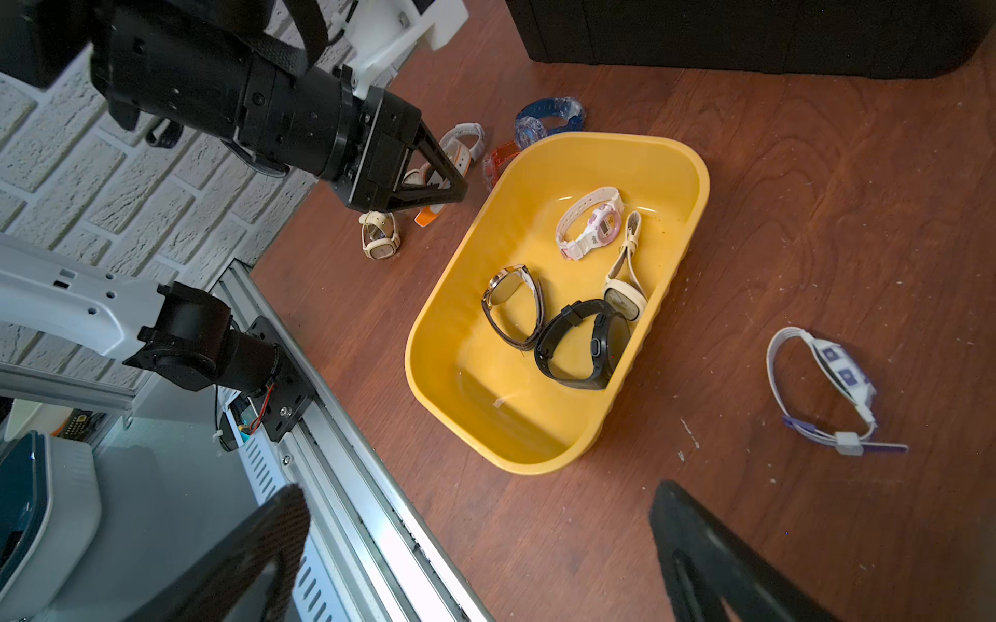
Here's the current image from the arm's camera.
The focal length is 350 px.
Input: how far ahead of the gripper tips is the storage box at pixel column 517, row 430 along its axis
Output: roughly 14.5 centimeters
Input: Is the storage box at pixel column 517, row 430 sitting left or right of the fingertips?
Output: right
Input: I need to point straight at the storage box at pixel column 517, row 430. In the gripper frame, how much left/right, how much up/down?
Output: 2.5 centimeters to the right / 11.8 centimeters down
